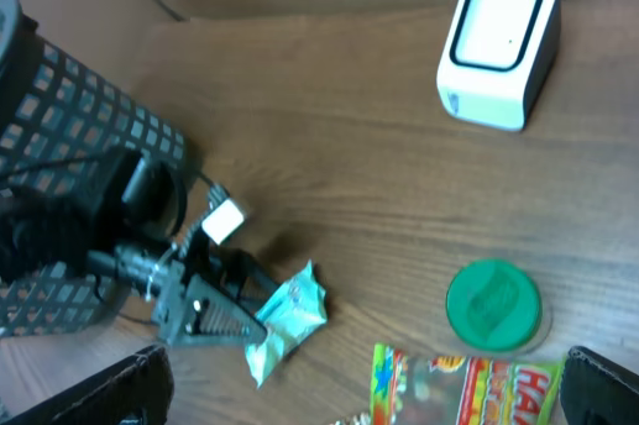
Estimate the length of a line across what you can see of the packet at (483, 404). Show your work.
Physical span ≈ 14.7 cm
Endpoints: (373, 394), (550, 410)
Apparent span = √((550 − 373)² + (410 − 394)²) = 178 px
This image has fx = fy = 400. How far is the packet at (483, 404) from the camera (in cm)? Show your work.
Depth = focal length × physical span ÷ apparent span = 400 × 14.7 ÷ 178 = 33.0 cm
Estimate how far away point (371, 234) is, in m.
0.448
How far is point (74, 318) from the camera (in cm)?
58.4
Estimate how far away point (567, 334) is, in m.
0.327
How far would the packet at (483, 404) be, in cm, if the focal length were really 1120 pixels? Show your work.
Depth = focal length × physical span ÷ apparent span = 1120 × 14.7 ÷ 178 = 92.5 cm
